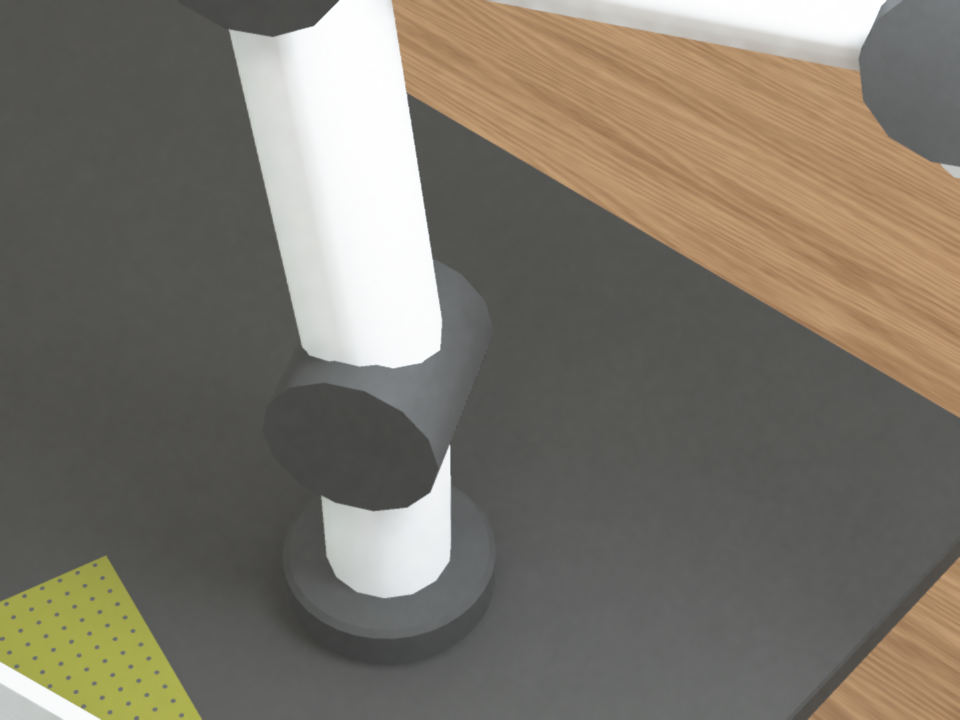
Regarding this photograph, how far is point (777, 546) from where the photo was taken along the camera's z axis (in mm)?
1254

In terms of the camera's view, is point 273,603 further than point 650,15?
Yes

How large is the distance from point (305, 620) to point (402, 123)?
0.377 meters

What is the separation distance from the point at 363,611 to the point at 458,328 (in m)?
0.206

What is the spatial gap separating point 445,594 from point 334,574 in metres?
0.072

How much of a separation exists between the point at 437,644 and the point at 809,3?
50.8 cm

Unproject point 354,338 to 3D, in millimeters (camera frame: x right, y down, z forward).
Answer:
(-67, -12, 1017)

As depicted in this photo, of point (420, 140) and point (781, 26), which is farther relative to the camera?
point (420, 140)

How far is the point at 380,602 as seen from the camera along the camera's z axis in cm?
117.8

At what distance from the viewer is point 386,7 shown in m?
0.906

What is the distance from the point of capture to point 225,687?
1175mm

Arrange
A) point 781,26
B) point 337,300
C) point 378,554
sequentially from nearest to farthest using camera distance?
1. point 781,26
2. point 337,300
3. point 378,554

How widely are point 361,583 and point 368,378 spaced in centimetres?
19.8

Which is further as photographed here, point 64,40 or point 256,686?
point 64,40

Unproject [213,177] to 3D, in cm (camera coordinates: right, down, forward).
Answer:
(-21.2, -14.5, 151.0)

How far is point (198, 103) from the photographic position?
157.4cm

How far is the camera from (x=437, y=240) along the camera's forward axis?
1.459m

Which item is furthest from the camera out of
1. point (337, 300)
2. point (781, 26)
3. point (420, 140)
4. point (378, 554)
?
point (420, 140)

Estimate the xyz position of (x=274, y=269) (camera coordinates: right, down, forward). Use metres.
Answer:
(-0.156, -0.069, 1.436)

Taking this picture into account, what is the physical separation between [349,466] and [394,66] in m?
0.250

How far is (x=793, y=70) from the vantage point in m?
2.947

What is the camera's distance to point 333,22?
0.880 m

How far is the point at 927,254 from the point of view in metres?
2.658
